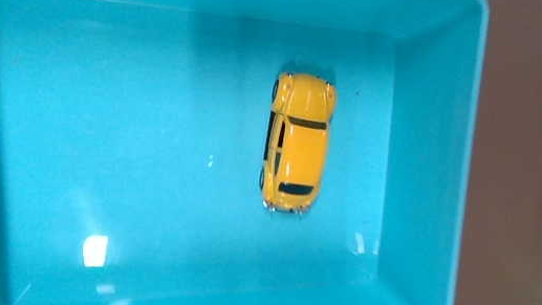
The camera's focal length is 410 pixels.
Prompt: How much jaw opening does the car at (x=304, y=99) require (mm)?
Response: 48 mm

